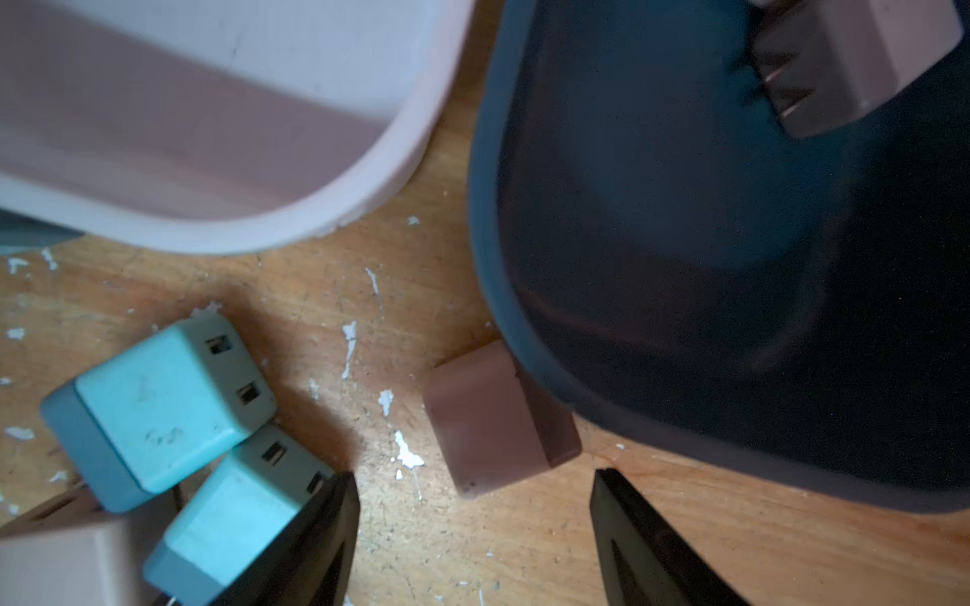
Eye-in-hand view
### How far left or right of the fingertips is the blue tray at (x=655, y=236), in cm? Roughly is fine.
right by 7 cm

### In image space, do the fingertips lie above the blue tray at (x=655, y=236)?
no

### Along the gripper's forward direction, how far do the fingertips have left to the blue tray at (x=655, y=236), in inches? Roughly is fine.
3 in

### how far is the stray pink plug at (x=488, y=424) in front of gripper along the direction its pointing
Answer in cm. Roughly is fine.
2 cm

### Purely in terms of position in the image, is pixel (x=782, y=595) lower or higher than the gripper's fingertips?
lower

